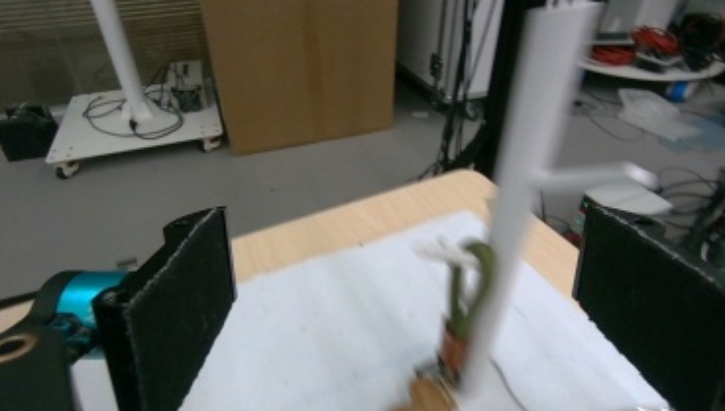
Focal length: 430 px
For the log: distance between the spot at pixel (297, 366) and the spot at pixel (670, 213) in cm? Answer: 161
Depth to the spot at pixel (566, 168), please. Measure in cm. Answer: 173
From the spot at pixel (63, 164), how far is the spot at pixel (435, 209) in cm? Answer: 174
